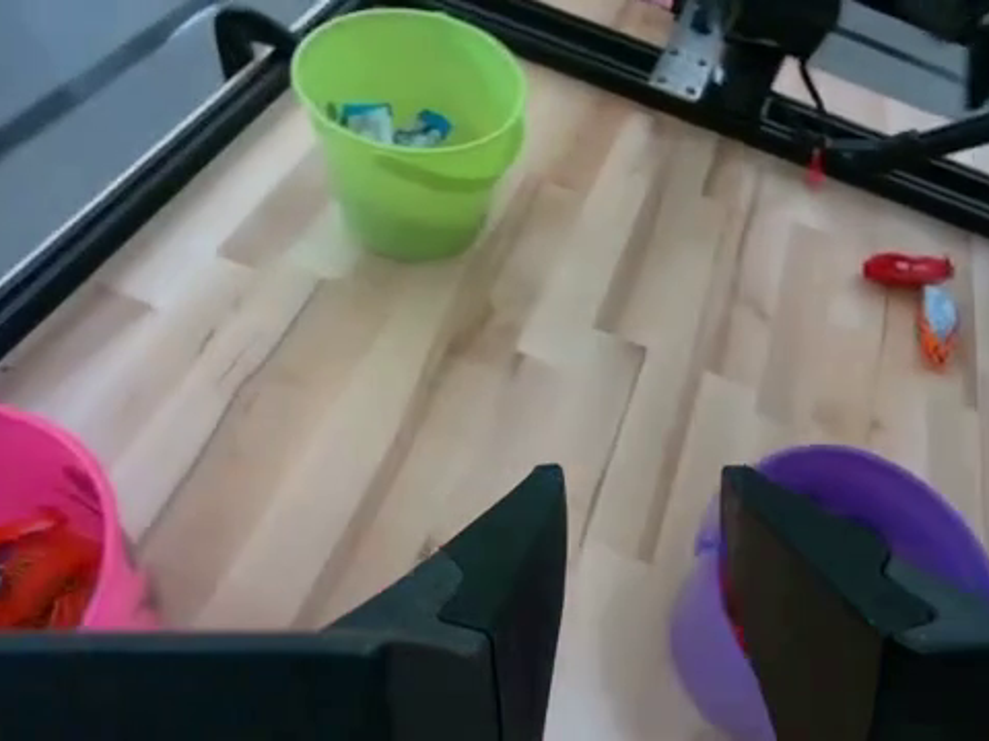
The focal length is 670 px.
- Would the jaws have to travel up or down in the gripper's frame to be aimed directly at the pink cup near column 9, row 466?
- Down
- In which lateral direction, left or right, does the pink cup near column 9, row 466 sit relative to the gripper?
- Left
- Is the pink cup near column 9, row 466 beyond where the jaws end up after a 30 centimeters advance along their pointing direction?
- Nope
